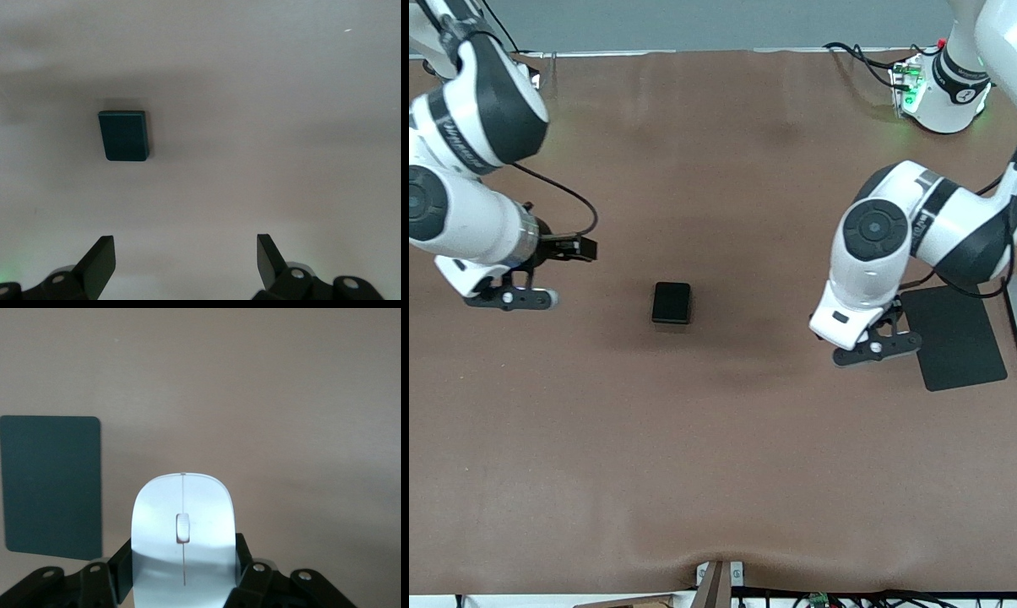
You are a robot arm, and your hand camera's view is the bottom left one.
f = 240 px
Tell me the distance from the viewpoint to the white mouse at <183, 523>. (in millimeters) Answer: 128 millimeters
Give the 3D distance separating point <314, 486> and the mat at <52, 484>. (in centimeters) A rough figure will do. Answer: 36 centimeters
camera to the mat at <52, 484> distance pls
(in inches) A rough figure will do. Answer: 14 inches
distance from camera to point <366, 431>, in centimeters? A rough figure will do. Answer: 28 centimeters
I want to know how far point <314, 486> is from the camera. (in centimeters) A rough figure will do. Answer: 29 centimeters
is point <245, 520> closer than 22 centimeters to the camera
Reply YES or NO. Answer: NO
